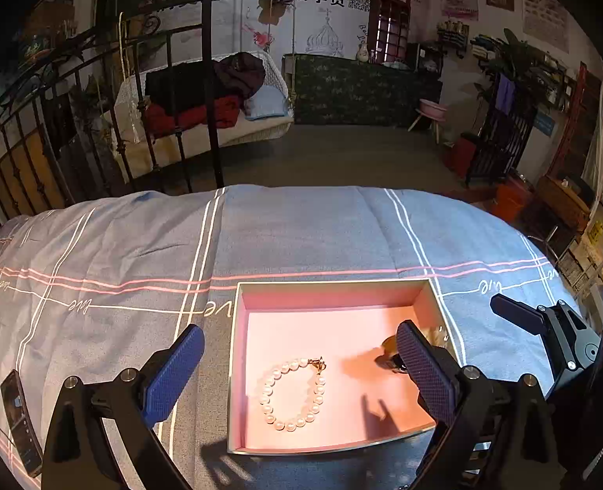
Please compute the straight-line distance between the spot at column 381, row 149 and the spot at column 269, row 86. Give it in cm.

108.6

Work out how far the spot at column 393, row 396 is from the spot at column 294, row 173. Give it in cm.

145.8

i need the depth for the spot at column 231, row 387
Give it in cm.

15.0

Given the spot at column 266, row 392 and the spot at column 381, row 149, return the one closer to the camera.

spot at column 266, row 392

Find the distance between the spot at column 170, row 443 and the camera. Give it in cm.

14.2

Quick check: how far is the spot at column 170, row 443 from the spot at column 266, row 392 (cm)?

11.4

